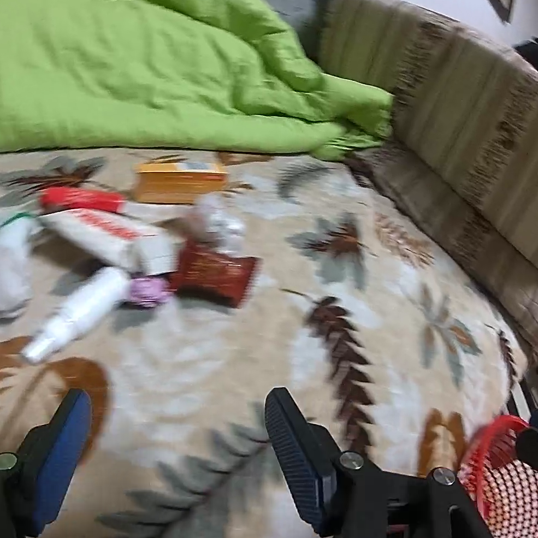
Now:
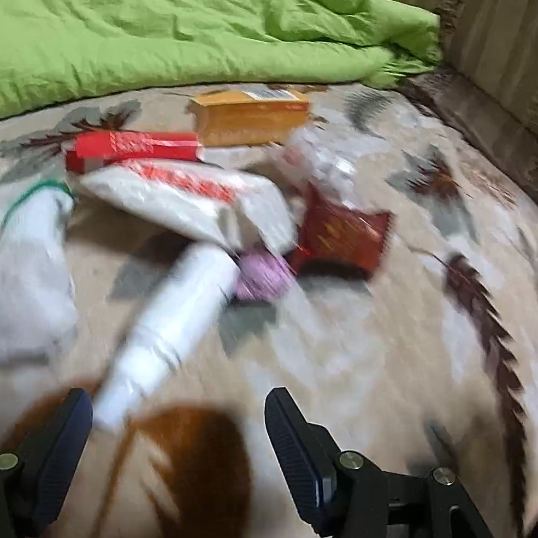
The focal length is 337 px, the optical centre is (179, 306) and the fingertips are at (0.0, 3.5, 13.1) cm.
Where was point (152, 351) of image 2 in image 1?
[65, 321]
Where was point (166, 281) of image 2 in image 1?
[85, 286]
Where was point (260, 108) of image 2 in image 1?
[185, 177]
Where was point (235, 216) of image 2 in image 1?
[132, 251]
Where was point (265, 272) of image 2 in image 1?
[149, 289]
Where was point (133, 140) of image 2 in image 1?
[81, 194]
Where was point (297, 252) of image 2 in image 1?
[175, 279]
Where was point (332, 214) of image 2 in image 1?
[201, 256]
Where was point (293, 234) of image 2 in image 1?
[172, 267]
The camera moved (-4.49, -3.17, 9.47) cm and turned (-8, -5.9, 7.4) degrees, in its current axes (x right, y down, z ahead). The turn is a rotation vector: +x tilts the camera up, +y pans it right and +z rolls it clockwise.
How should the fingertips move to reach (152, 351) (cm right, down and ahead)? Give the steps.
In image 1: (65, 321)
Lens distortion: small
Without the rotation = (65, 321) rotated by (8, 5.9, -7.4) degrees = (102, 286)
Shift in y = 286 - 351 = -65 px
Pixels from centre = 286 - 306 = -20 px
Depth = (focal length * move down - pixels from centre * move ahead) / shift = (337 * (-3.17) - (-20) * 9.47) / (-65) = (-1068.29 - (-189.4)) / (-65) = -878.89 / (-65) = 13.5 cm
Right of the camera = (x - centre x) * depth / focal length = (152 - 179) * 13.5 / 337 = -1.1 cm
Down from the camera = (y - centre y) * depth / focal length = (351 - 306) * 13.5 / 337 = 1.8 cm
From the fingertips = (right, down, depth) - fingertips = (-1.1, 1.8, 13.5) - (0.0, 3.5, 13.1) = (-1.1, -1.7, 0.4) cm
If I closed now, would that point be between the fingertips? maybe
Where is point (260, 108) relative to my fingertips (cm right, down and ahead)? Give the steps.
In image 1: (185, 177)
Lens distortion: too large to triangulate
Depth: about 22.7 cm
Right of the camera: about 6.5 cm
Down from the camera: about -15.6 cm
From the fingertips = (right, down, depth) - fingertips = (6.5, -15.6, 22.7) - (0.0, 3.5, 13.1) = (6.5, -19.1, 9.6) cm
If I closed now, would that point be between the fingertips? no
